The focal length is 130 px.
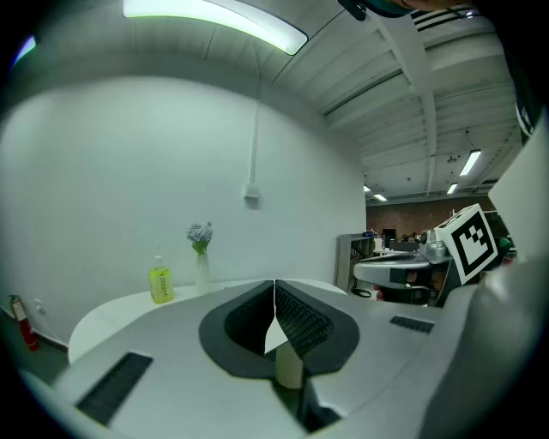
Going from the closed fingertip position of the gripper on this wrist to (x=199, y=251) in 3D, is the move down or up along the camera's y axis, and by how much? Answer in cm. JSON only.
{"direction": "down", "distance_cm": 10.3}

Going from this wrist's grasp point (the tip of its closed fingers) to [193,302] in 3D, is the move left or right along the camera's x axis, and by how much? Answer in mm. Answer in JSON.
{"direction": "left", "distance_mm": 57}

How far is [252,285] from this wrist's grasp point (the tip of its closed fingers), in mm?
27

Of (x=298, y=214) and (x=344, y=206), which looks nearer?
(x=298, y=214)

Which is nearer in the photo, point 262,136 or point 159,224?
point 159,224

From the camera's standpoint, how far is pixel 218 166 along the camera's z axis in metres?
0.759

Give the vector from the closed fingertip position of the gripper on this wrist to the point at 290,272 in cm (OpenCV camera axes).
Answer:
(13.6, 39.6, 89.7)

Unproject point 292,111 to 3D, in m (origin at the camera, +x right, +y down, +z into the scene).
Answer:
(0.211, -1.103, 1.126)

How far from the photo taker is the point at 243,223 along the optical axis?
0.832m

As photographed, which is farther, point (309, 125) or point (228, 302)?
point (309, 125)

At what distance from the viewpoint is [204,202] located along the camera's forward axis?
0.715 metres

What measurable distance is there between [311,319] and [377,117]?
238.8 cm

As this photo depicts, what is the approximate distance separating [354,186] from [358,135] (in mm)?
946

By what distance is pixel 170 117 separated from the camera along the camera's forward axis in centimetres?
58.6

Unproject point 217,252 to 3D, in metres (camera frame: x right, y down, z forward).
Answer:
(-0.336, 0.214, 0.739)

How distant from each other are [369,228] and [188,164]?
5752 millimetres

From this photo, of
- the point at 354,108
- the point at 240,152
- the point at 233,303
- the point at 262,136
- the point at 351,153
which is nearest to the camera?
the point at 233,303

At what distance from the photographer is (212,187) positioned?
2.424 ft

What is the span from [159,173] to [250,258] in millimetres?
770

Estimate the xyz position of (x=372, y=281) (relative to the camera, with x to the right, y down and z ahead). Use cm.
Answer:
(12.9, 8.3, 13.3)

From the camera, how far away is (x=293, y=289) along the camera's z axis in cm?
8.9

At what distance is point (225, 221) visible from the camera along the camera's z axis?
0.773 m

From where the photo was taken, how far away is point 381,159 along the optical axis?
85.80 inches

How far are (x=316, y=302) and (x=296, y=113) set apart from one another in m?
1.602

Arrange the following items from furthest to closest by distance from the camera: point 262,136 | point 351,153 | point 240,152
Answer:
point 351,153, point 262,136, point 240,152

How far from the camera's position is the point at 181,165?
2.116 feet

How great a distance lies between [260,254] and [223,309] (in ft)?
2.782
